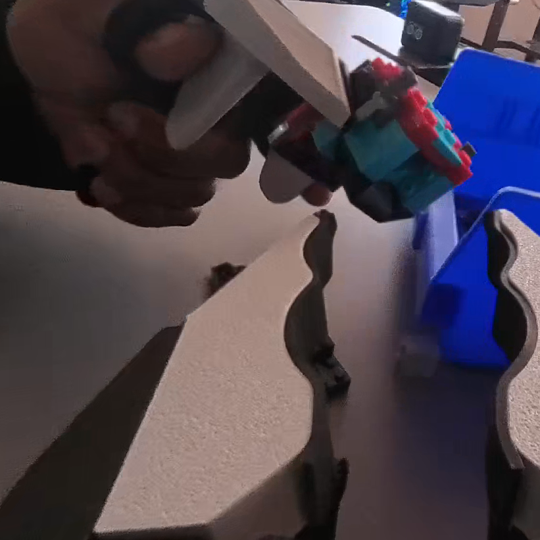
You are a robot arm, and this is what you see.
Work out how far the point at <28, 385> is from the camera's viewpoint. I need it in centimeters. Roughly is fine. 23 cm
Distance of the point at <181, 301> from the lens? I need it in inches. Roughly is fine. 11 in
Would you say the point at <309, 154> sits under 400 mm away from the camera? Yes
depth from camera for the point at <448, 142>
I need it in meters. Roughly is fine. 0.14 m
